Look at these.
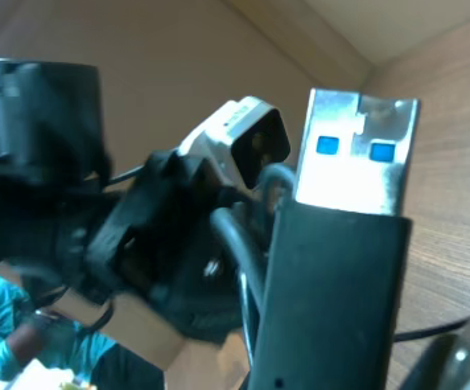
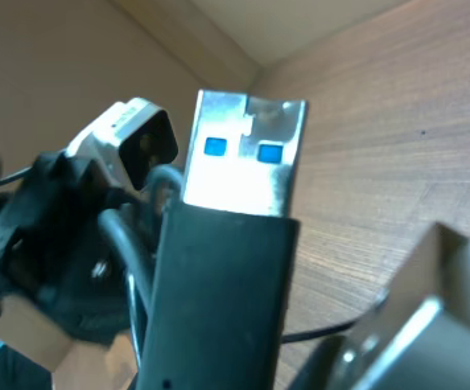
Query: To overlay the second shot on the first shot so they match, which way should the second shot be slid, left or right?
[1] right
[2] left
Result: 1
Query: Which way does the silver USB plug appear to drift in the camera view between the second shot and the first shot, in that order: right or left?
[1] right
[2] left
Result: 1
